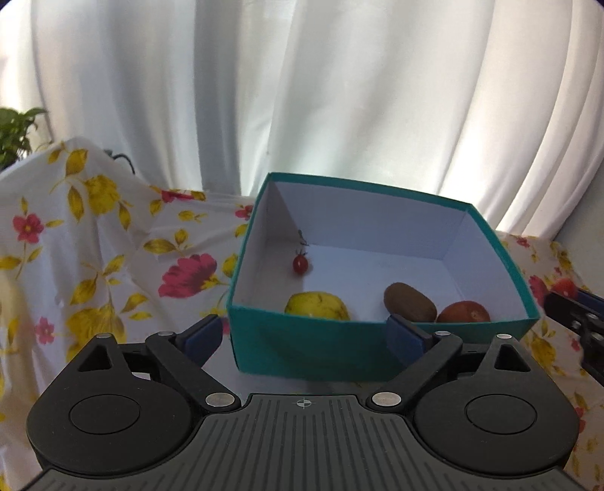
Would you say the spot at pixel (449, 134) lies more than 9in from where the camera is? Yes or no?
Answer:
yes
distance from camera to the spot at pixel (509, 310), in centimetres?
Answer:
around 24.3cm
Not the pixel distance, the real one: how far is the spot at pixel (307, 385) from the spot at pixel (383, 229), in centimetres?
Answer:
around 23.2cm
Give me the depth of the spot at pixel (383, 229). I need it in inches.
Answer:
around 15.0in
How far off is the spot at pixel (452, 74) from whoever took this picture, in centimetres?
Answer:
around 31.9cm
